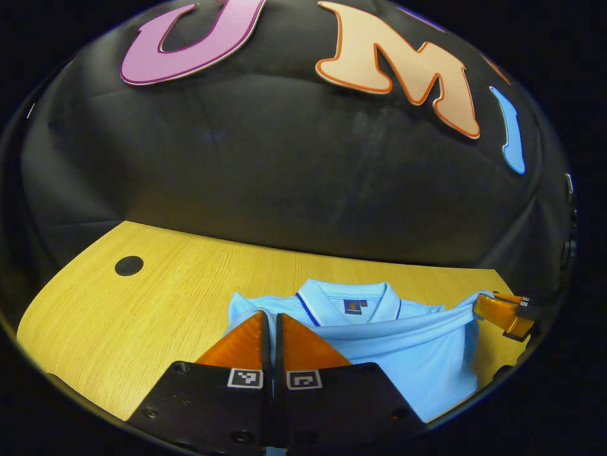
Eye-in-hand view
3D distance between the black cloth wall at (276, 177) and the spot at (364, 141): 6 inches.
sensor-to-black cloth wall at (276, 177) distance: 11 inches.
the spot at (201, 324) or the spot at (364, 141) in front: The spot at (201, 324).
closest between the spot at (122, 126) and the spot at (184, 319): The spot at (184, 319).
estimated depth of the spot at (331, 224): 13 inches.
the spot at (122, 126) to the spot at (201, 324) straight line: 16 inches.
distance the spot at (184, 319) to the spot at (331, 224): 10 inches.
